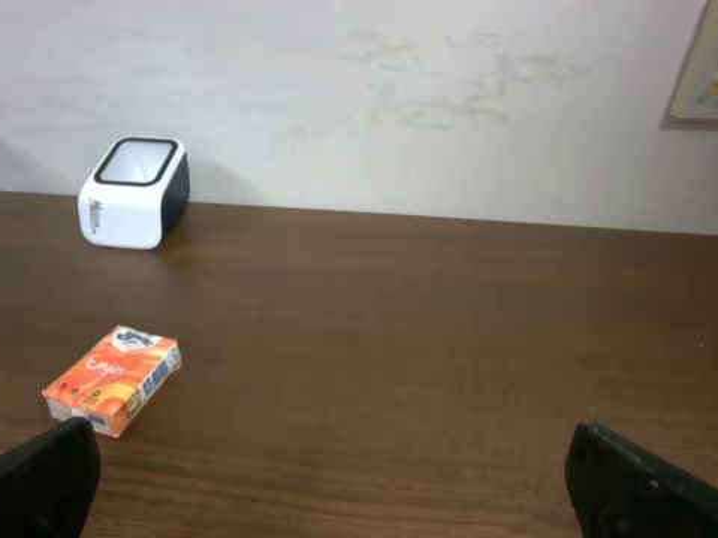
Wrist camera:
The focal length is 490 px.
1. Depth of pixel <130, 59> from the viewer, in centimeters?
54.7 cm
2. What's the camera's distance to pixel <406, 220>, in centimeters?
61.7 cm
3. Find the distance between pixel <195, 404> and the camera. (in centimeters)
32.3 cm
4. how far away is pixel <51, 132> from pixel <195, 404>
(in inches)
18.5 in
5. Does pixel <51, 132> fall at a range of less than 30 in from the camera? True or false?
true
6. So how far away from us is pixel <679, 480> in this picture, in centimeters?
7.2 cm
